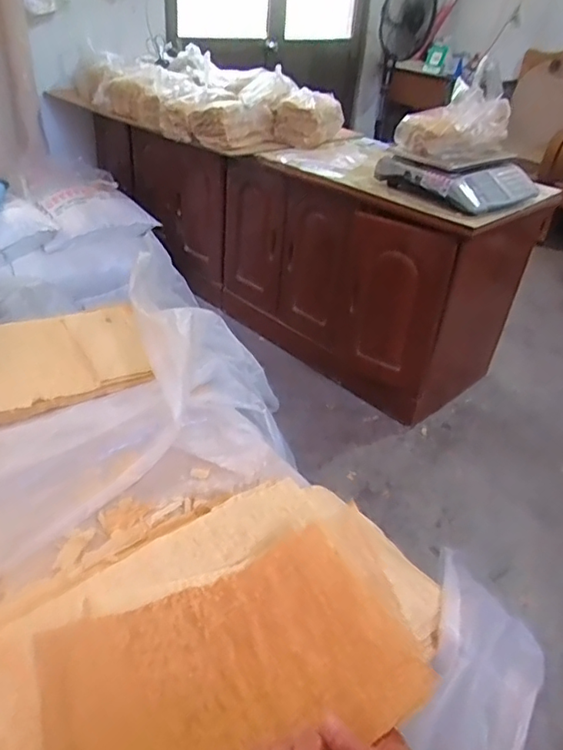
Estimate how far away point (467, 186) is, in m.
1.538
